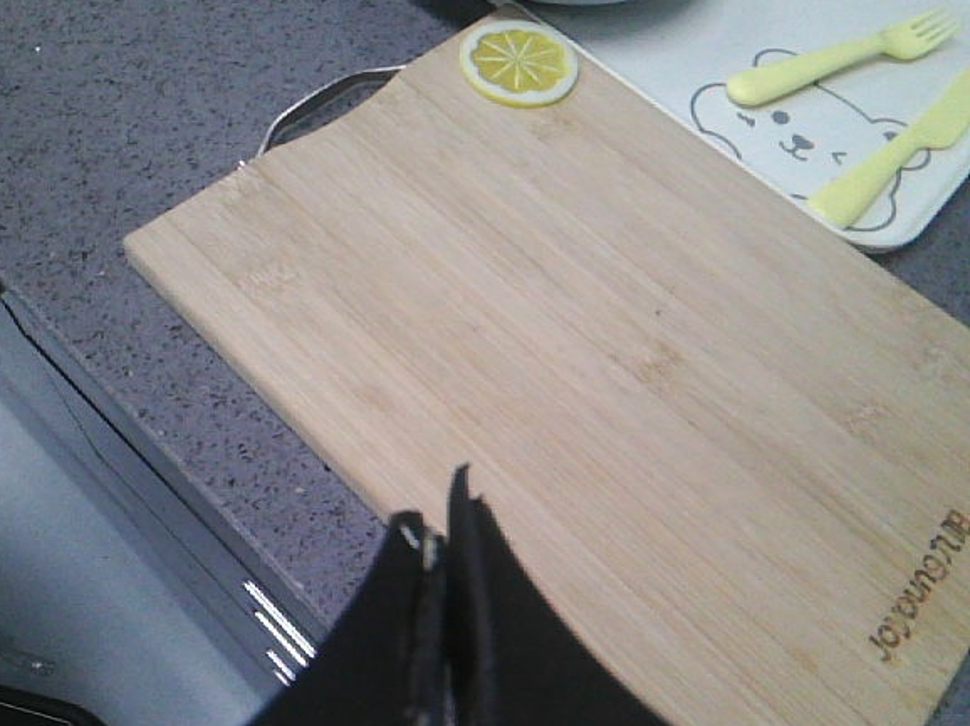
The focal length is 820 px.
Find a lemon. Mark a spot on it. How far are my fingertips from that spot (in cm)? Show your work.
Where the fingertips would meet: pixel (448, 572), depth ≈ 11.7 cm
Lemon: pixel (517, 62), depth ≈ 40.9 cm
Forward = object depth - fingertip depth = 40.9 - 11.7 = 29.2 cm
Right of the fingertips ≈ 4.1 cm
Down from the fingertips ≈ -17.2 cm
Total distance = √(forward² + right² + down²) = √(29.2² + 4.1² + (-17.2)²) = 34.1 cm
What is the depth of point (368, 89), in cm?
41.2
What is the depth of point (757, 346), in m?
0.344
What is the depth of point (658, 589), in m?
0.286
